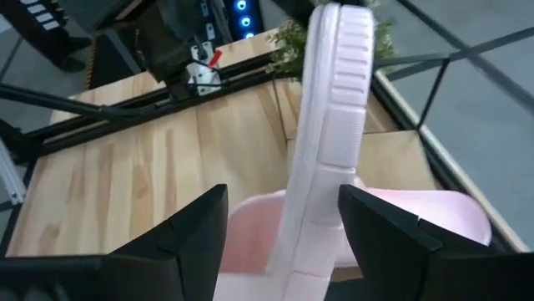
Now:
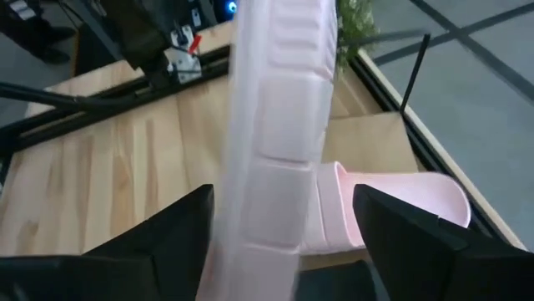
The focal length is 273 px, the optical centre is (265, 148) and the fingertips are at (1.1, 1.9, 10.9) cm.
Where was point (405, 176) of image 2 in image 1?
[423, 193]
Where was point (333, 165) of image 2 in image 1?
[353, 180]
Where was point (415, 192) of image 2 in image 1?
[434, 210]
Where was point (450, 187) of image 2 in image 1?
[469, 207]
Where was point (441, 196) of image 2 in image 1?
[461, 214]
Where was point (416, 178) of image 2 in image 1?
[434, 196]
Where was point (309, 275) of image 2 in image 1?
[330, 287]
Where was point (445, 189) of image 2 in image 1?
[465, 209]
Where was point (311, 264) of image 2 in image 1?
[337, 277]
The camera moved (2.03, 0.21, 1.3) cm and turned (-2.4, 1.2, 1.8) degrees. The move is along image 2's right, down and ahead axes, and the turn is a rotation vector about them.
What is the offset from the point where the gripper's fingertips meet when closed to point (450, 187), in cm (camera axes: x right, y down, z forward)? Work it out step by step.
Match in image 1: (469, 207)
Lens distortion: small
Corrected for the turn = (469, 207) rotated by (2.4, -1.2, -1.8) degrees = (460, 188)
Shift in x = 460 - 450 = 10 px
Pixels from centre = 460 - 265 = 195 px
Depth = (focal length * move right - pixels from centre * move ahead) / shift = (273 * 2.03 - 195 * 1.3) / 10 = (554.19 - 253.5) / 10 = 300.69 / 10 = 30.1 cm
Right of the camera ≈ 20.7 cm
Down from the camera ≈ 4.4 cm
Offset = (right, down, depth) - fingertips = (20.7, 4.4, 30.1) - (1.1, 1.9, 10.9) = (19.6, 2.5, 19.2) cm
Between the fingers? no
